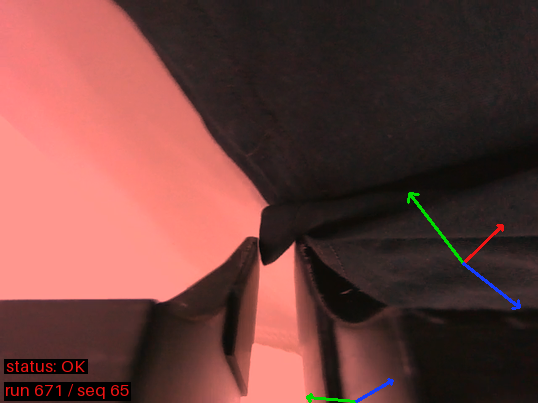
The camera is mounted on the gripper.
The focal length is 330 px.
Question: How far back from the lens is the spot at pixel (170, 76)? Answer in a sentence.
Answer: That's 13.3 cm.

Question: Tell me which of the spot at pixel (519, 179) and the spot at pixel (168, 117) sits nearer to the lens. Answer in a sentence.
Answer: That's the spot at pixel (519, 179).

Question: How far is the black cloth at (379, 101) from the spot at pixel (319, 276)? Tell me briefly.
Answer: About 5.5 cm.

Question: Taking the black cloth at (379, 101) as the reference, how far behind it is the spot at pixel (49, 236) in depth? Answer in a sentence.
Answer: My estimate is 20.5 cm.

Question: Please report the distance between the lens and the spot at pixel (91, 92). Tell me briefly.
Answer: Somewhere near 16.6 cm.

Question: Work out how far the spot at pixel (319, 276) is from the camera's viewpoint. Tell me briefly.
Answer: 9.6 cm, roughly.

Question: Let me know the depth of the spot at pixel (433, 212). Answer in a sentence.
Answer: The depth is 10.6 cm.

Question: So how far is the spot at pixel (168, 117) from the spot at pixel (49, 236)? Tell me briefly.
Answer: Around 23.0 cm, point to point.

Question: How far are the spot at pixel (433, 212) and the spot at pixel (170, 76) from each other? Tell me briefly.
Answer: 11.2 cm

